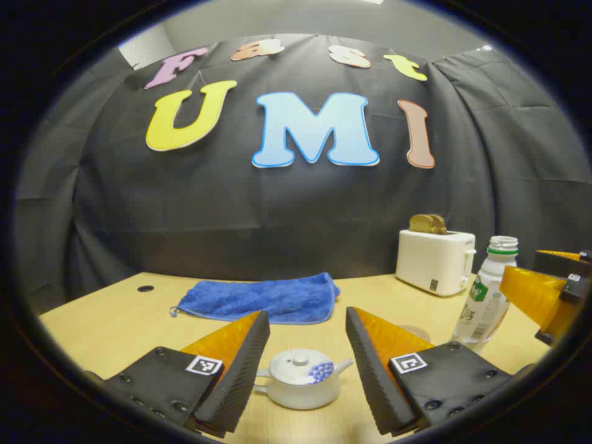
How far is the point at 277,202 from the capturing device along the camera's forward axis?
542mm

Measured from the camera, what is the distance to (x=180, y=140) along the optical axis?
0.50 m

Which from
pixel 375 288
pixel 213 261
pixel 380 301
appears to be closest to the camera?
pixel 380 301

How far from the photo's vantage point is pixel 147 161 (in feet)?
1.62

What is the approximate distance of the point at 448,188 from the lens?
557 mm

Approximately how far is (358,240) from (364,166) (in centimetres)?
25.4

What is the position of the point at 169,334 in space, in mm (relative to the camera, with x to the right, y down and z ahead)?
(-230, 227, 237)

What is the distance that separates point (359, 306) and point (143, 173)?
0.78 metres

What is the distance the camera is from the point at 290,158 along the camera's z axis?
21.44 inches

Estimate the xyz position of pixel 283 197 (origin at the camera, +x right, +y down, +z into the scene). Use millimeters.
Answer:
(-36, -78, 543)

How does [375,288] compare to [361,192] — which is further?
[361,192]

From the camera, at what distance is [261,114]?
1.821 ft

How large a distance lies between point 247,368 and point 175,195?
61.0 cm

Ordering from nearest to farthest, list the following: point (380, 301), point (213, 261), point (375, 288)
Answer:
1. point (380, 301)
2. point (375, 288)
3. point (213, 261)

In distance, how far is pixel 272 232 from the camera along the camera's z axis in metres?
0.54

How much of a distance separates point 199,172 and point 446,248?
704 millimetres

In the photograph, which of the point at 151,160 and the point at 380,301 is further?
the point at 151,160

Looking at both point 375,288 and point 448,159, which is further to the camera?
point 448,159

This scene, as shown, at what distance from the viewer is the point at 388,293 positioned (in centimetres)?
42.0

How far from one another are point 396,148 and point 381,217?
10.97 inches

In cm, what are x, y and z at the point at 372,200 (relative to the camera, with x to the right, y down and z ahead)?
(22.8, -7.3, 54.6)

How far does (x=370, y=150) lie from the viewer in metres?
0.54

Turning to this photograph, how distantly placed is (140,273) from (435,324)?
2.918ft
